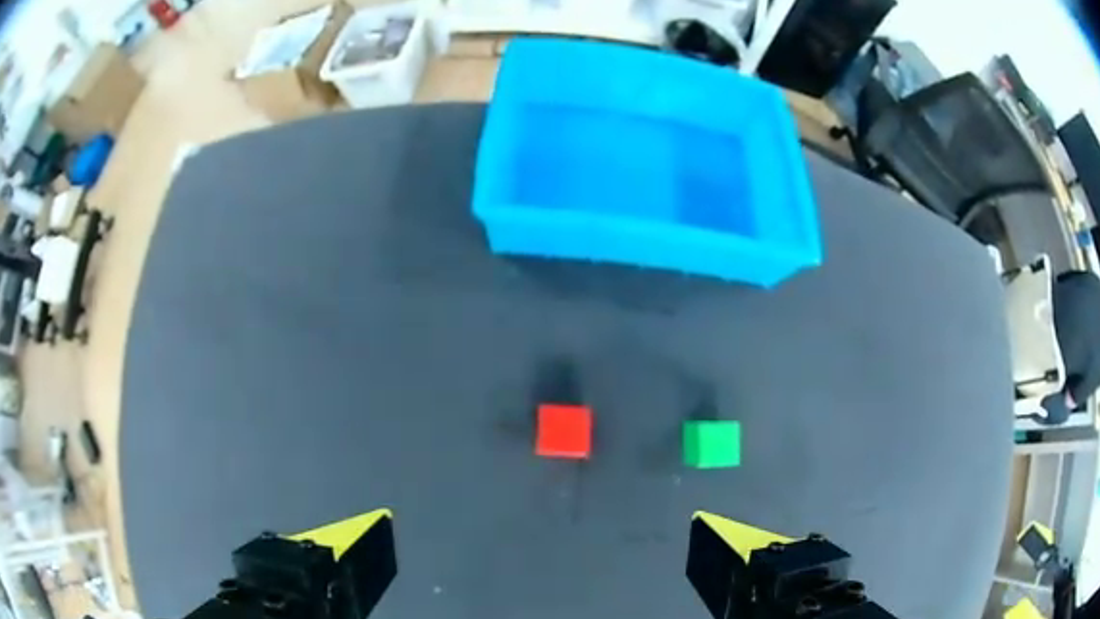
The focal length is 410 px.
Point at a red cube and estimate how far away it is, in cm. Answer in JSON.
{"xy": [565, 427], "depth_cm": 24.4}
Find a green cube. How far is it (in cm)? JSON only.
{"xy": [709, 440], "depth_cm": 24.4}
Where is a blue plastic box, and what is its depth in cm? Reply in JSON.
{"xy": [621, 155], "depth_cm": 29.7}
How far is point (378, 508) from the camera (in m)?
0.259
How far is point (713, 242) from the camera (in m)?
0.220
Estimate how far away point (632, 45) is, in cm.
109.8
